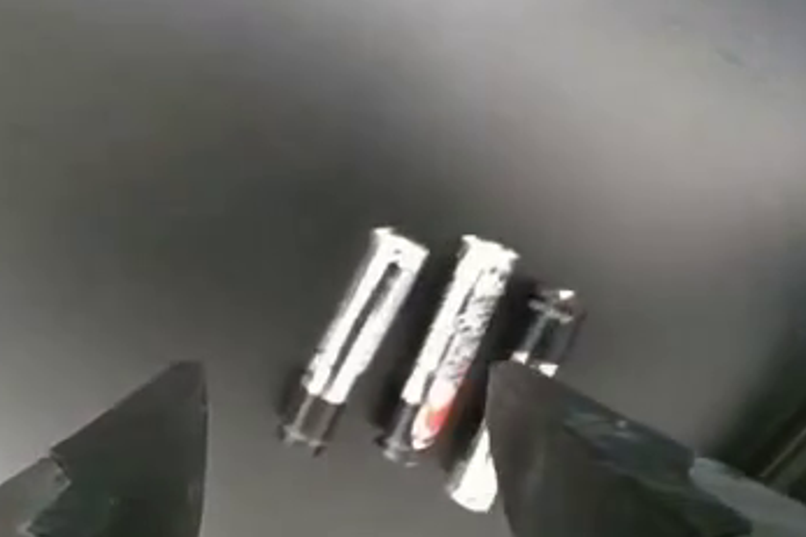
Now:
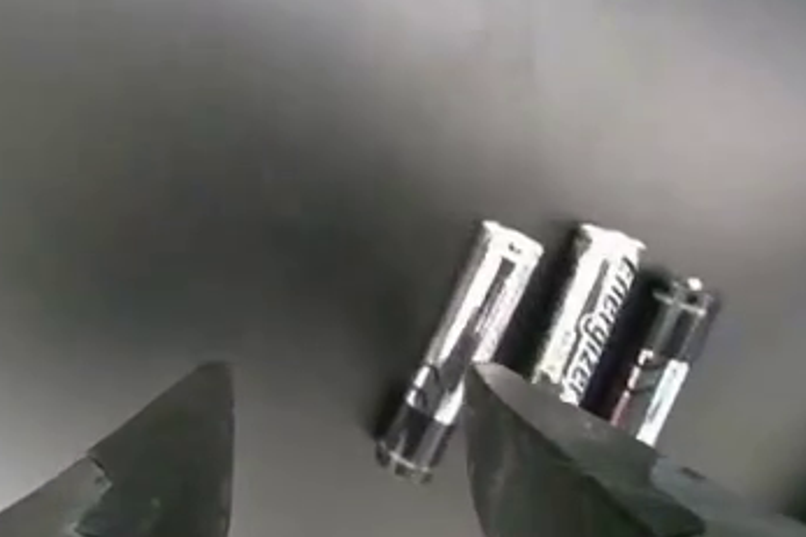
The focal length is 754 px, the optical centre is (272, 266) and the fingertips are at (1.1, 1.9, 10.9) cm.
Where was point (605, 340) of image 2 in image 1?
[477, 339]
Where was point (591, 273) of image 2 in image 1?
[468, 278]
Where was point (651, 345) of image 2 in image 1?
[523, 346]
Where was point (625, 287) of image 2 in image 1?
[498, 292]
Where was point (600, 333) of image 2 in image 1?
[472, 332]
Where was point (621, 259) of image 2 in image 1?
[495, 267]
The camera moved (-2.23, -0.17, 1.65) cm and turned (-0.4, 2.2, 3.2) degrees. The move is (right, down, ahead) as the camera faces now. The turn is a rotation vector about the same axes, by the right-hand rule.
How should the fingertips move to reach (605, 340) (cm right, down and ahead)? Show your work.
In image 1: (477, 339)
Lens distortion: small
Without the rotation = (477, 339) rotated by (0.4, -2.2, -3.2) degrees = (450, 322)
Shift in x = 450 - 605 = -155 px
Pixels from centre = 450 - 272 = 178 px
Depth = (focal length * move right - pixels from centre * move ahead) / shift = (754 * (-2.23) - 178 * 1.65) / (-155) = (-1681.42 - 293.7) / (-155) = -1975.12 / (-155) = 12.7 cm
Right of the camera = (x - centre x) * depth / focal length = (605 - 272) * 12.7 / 754 = 5.6 cm
Down from the camera = (y - centre y) * depth / focal length = (340 - 266) * 12.7 / 754 = 1.2 cm
Offset = (right, down, depth) - fingertips = (5.6, 1.2, 12.7) - (1.1, 1.9, 10.9) = (4.5, -0.7, 1.8) cm
Would closing now pinch that exact spot? no
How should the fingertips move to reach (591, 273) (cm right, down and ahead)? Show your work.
In image 1: (468, 278)
Lens distortion: small
Without the rotation = (468, 278) rotated by (0.4, -2.2, -3.2) degrees = (438, 263)
Shift in x = 438 - 591 = -153 px
Pixels from centre = 438 - 272 = 166 px
Depth = (focal length * move right - pixels from centre * move ahead) / shift = (754 * (-2.23) - 166 * 1.65) / (-153) = (-1681.42 - 273.9) / (-153) = -1955.32 / (-153) = 12.8 cm
Right of the camera = (x - centre x) * depth / focal length = (591 - 272) * 12.8 / 754 = 5.4 cm
Down from the camera = (y - centre y) * depth / focal length = (273 - 266) * 12.8 / 754 = 0.1 cm
Offset = (right, down, depth) - fingertips = (5.4, 0.1, 12.8) - (1.1, 1.9, 10.9) = (4.3, -1.8, 1.9) cm
Would closing now pinch that exact spot? no
